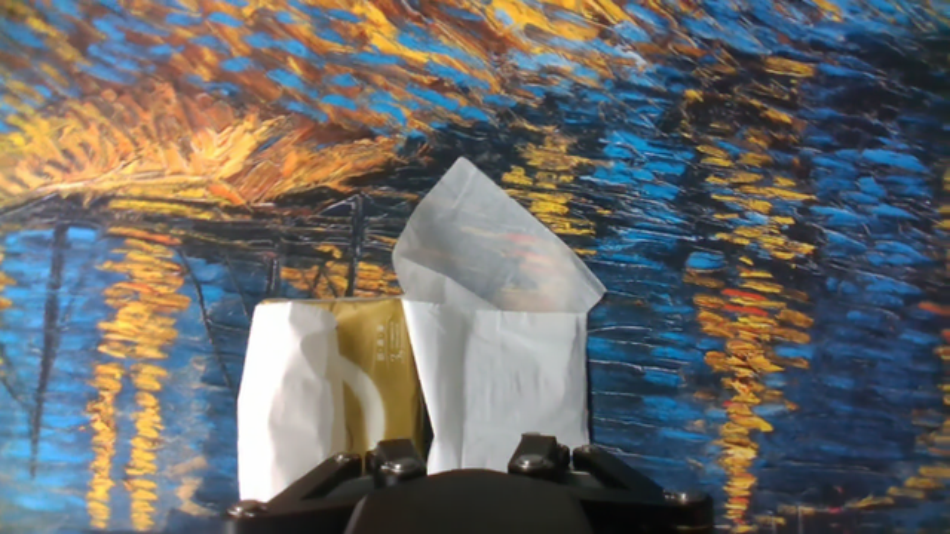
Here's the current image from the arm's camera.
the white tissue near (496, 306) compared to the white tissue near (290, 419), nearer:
the white tissue near (290, 419)
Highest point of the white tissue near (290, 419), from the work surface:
9.5 cm
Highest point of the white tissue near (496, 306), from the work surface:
5.0 cm
